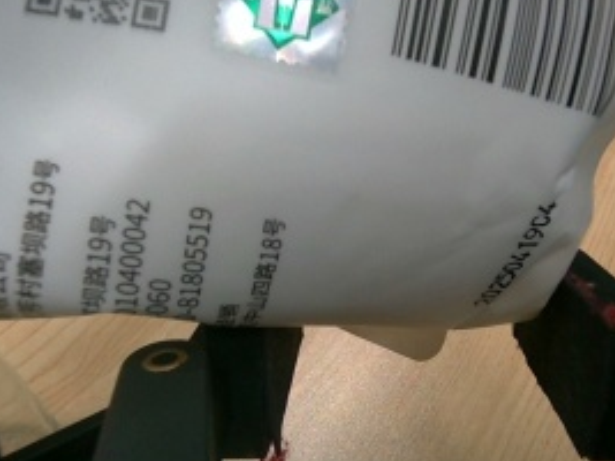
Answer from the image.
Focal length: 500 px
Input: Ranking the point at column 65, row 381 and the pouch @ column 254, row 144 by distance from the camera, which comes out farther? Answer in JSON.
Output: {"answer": "point at column 65, row 381"}
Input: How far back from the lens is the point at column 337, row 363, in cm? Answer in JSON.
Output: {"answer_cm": 16.5}
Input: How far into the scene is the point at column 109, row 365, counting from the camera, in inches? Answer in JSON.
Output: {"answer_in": 6.9}
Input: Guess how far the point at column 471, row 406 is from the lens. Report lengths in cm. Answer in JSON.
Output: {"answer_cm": 14.5}
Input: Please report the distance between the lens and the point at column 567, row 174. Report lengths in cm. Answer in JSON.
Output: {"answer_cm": 5.6}
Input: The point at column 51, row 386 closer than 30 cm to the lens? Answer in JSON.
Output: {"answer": true}
